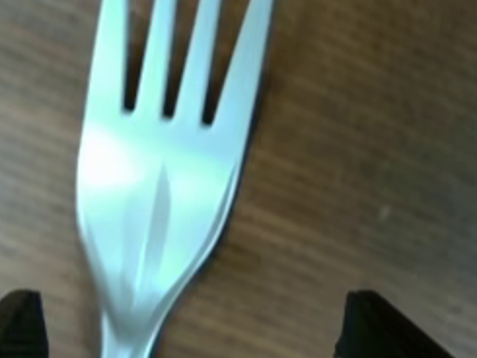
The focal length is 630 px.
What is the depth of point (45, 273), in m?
0.12
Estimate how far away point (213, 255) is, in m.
0.11
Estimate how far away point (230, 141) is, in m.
0.10
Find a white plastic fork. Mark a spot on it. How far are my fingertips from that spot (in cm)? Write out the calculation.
Where the fingertips would meet: at (194, 320), depth ~ 9.5 cm
White plastic fork: at (156, 162), depth ~ 10.5 cm
Ahead = object depth - fingertip depth = 10.5 - 9.5 = 1.0 cm
Right of the fingertips ~ -0.6 cm
Down from the fingertips ~ -2.3 cm
Straight-line distance = sqrt(ahead**2 + right**2 + down**2) = sqrt(1.0**2 + (-0.6)**2 + (-2.3)**2) = 2.6 cm
